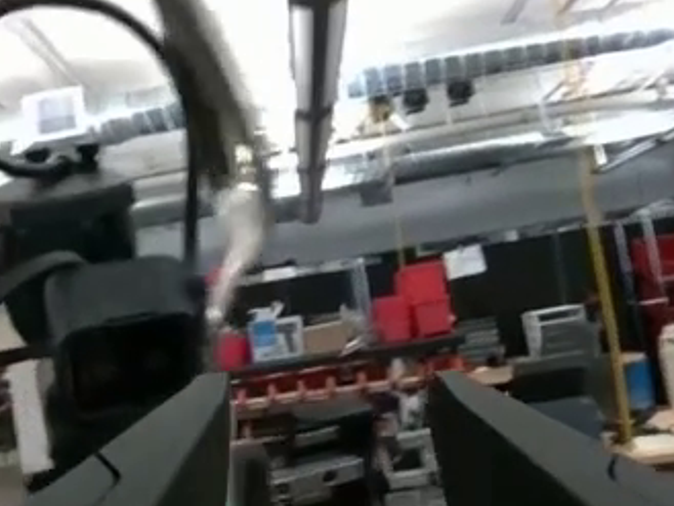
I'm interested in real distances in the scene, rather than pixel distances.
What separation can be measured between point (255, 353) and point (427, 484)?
2.393 feet

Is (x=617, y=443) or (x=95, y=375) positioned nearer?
(x=95, y=375)

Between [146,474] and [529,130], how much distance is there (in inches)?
200.13

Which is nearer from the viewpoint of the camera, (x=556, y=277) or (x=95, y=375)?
(x=95, y=375)

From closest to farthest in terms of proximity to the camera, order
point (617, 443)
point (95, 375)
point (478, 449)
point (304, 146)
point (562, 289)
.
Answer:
point (478, 449) < point (95, 375) < point (617, 443) < point (304, 146) < point (562, 289)

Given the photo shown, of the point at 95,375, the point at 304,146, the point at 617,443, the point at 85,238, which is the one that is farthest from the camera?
the point at 304,146

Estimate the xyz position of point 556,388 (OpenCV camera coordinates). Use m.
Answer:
(0.706, 0.443, 2.215)

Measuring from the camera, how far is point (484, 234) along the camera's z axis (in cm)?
512.0

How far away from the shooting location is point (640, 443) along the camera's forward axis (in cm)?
223.5

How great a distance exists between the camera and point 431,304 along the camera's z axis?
7.615 ft

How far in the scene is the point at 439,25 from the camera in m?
3.99

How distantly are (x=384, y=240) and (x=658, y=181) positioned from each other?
80.08 inches

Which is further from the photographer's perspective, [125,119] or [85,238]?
[125,119]

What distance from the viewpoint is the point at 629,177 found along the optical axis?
16.932 feet

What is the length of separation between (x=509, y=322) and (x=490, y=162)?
48.07 inches

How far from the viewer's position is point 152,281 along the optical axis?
231 mm

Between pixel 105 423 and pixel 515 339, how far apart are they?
5088 millimetres

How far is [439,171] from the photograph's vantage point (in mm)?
5216

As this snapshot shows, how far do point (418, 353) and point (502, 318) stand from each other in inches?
118.83

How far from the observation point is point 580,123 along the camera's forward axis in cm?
488.5

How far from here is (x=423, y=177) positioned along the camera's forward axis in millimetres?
5217

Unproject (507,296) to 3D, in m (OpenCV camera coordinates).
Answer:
(1.267, 0.332, 5.146)

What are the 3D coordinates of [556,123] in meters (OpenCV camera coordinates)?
(1.526, -0.904, 4.886)
